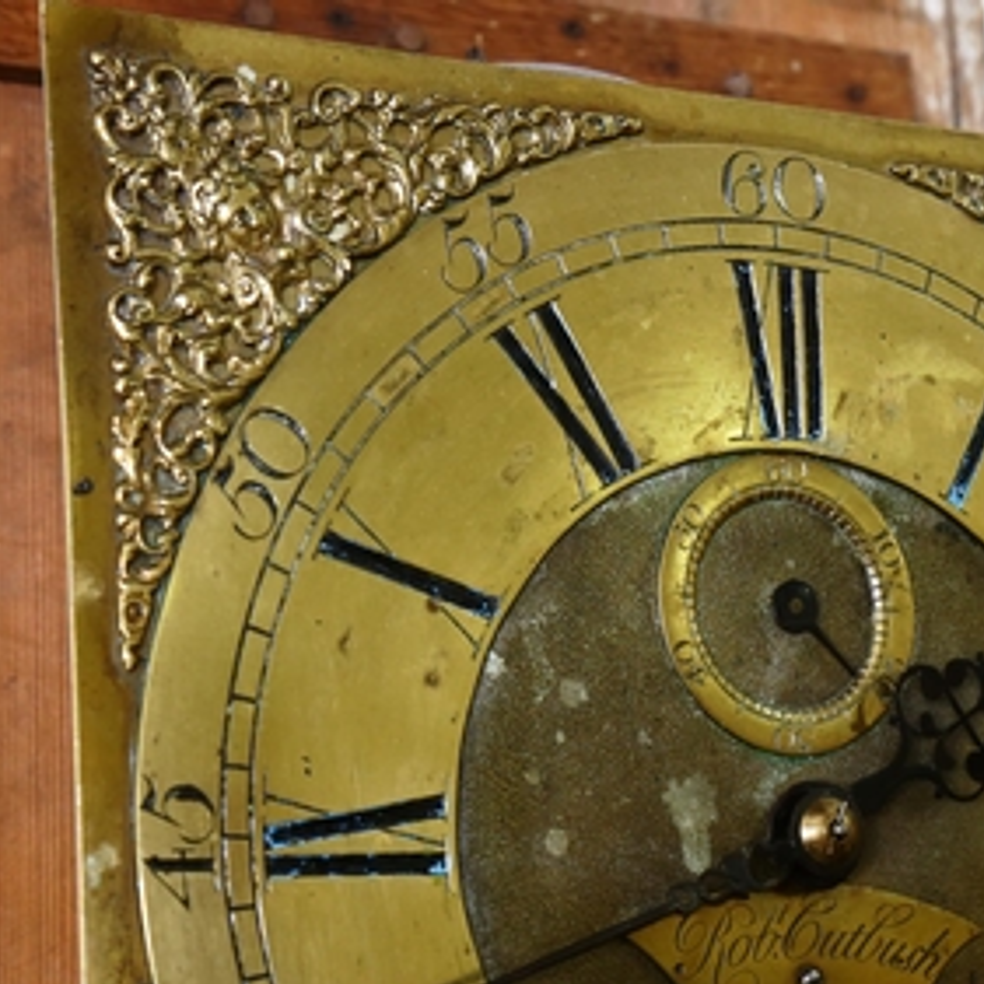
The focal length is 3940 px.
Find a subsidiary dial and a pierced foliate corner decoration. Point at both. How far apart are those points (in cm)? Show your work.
Subsidiary dial: at (786, 604), depth ≈ 77.5 cm
Pierced foliate corner decoration: at (253, 250), depth ≈ 74.2 cm
Difference in the image plane ≈ 12.0 cm
Depth difference = 77.5 − 74.2 = 3.3 cm
Distance = √(difference in the image plane² + depth difference²) = √(12.0² + 3.3²) = 12.4 cm
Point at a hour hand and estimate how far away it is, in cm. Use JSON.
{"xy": [922, 754], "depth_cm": 78.7}
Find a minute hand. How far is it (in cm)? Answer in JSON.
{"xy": [670, 905], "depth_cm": 75.3}
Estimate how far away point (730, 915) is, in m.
0.762
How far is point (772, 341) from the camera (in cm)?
78.1
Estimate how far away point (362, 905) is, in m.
0.730
